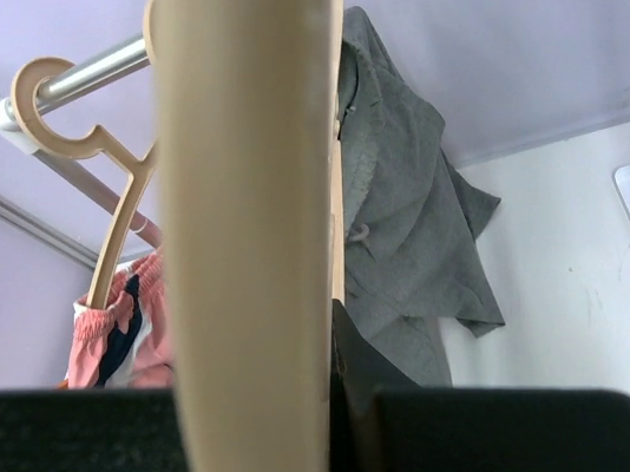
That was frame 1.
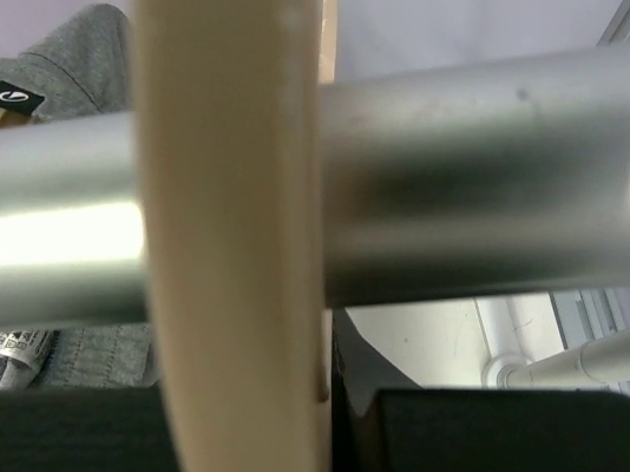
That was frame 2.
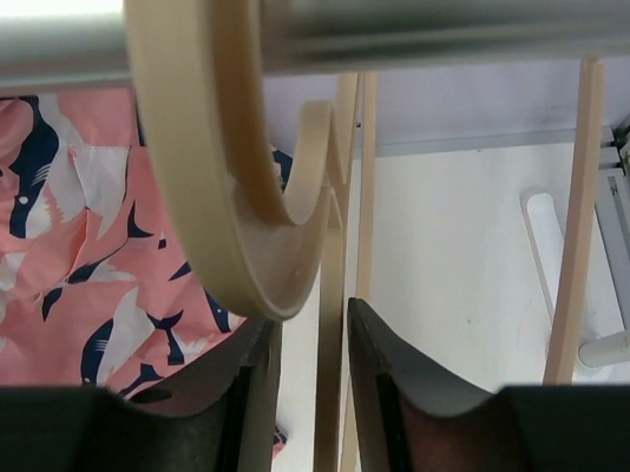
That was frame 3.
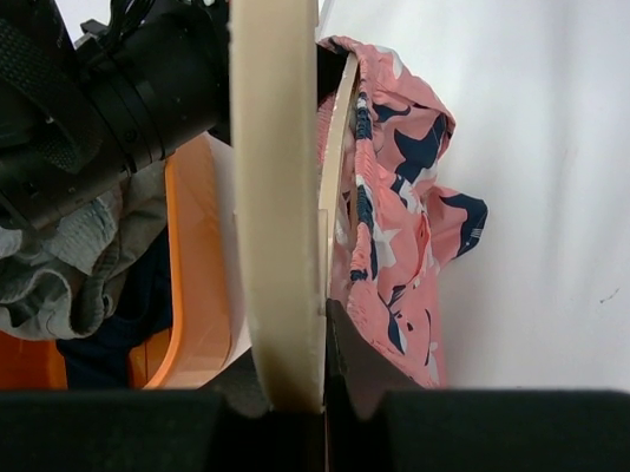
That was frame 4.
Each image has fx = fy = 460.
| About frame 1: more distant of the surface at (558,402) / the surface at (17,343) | the surface at (17,343) |
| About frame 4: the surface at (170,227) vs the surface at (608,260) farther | the surface at (608,260) |
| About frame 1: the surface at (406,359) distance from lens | 519 millimetres |
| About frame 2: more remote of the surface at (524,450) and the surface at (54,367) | the surface at (54,367) |
